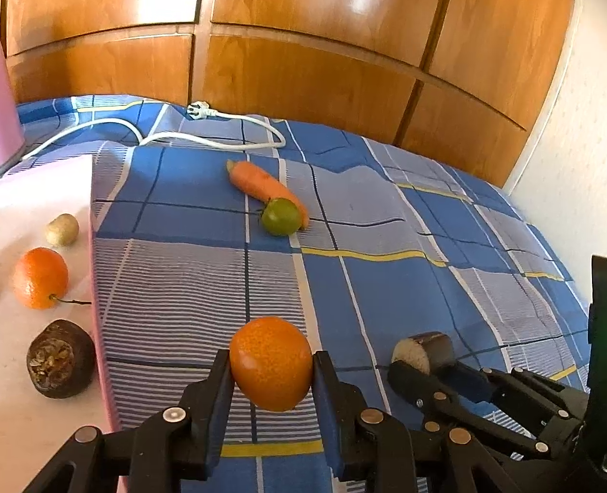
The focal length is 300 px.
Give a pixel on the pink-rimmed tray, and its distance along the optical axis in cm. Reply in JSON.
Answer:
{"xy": [68, 419], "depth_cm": 9.6}

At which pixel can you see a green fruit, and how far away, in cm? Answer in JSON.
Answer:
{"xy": [281, 217], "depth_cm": 24.4}

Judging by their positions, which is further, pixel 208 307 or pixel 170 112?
pixel 170 112

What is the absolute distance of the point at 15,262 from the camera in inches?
5.90

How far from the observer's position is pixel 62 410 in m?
0.10

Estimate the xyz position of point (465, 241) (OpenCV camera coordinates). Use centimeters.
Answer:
(20.9, -1.1, 34.5)

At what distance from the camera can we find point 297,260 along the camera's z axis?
0.24 meters

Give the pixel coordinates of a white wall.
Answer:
(603, 161)

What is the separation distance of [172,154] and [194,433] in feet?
0.97

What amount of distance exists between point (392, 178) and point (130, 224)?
34.7 centimetres

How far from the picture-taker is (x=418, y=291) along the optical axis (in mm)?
244

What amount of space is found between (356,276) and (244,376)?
0.16 meters

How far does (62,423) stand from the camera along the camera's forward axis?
92 millimetres

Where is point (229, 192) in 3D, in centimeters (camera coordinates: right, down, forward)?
(-7.3, -5.5, 28.7)

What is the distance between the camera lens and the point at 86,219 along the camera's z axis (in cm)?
20.2

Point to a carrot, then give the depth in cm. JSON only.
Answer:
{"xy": [262, 183], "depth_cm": 27.9}

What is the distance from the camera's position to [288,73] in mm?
434

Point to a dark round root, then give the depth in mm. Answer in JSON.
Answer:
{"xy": [59, 365], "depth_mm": 98}

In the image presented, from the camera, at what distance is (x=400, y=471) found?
2.05 inches

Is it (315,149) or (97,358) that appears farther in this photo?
(315,149)

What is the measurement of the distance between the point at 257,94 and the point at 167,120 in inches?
6.21

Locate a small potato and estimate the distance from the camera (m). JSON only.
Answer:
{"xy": [62, 229], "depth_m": 0.168}

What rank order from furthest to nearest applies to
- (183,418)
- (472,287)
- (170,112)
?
(170,112) > (472,287) > (183,418)
